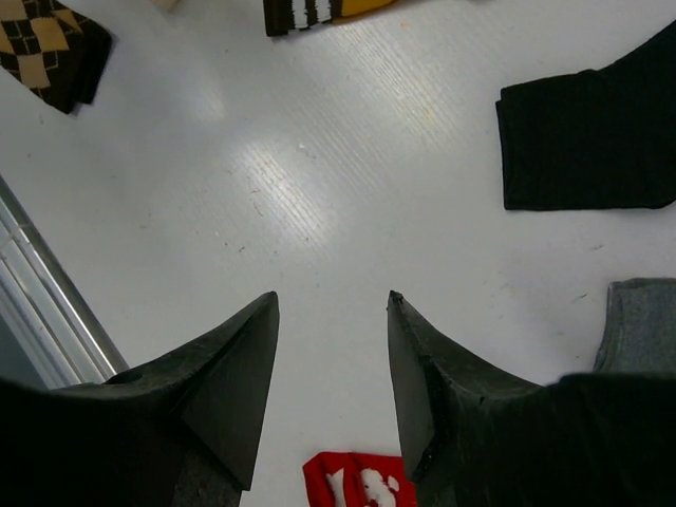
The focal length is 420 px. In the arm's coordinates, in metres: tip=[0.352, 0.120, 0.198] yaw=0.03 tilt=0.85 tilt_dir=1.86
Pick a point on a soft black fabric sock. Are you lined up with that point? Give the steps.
Soft black fabric sock: pixel (587, 137)
Spot straight below the gripper: (408, 260)
Gap right in the picture ≈ 0.120 m
Gap up in the picture ≈ 0.086 m
Picture right, in the arm's axes = (cos(yaw), sin(yaw)) = (cos(0.03), sin(0.03)) = (1.000, 0.030)
Picture up, in the arm's axes = (-sin(yaw), cos(yaw)) = (-0.030, 1.000)
Move = gap right · picture right + gap up · picture up = 0.120 · (1.000, 0.030) + 0.086 · (-0.030, 1.000) = (0.117, 0.090) m
Target = tip + move = (0.352, 0.120) + (0.117, 0.090) = (0.469, 0.210) m
Distance to move = √(0.117² + 0.090²) = 0.148 m
Lined up (within 0.02 m)? 0.148 ≥ 0.02, so no
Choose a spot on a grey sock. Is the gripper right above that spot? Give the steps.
Grey sock: pixel (639, 337)
Spot straight below the gripper: (408, 260)
Gap right in the picture ≈ 0.157 m
Gap up in the picture ≈ -0.046 m
Picture right, in the arm's axes = (cos(yaw), sin(yaw)) = (cos(0.03), sin(0.03)) = (1.000, 0.030)
Picture up, in the arm's axes = (-sin(yaw), cos(yaw)) = (-0.030, 1.000)
Move = gap right · picture right + gap up · picture up = 0.157 · (1.000, 0.030) + (-0.046) · (-0.030, 1.000) = (0.158, -0.041) m
Target = tip + move = (0.352, 0.120) + (0.158, -0.041) = (0.510, 0.079) m
Distance to move = √(0.158² + (-0.041)²) = 0.163 m
Lined up (within 0.02 m)? 0.163 ≥ 0.02, so no
